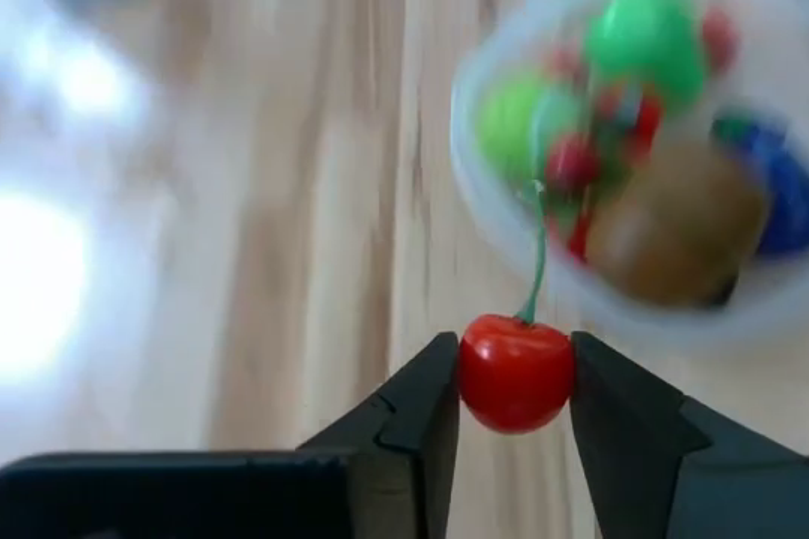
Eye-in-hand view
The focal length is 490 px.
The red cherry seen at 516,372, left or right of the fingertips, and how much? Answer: Left 0.3cm
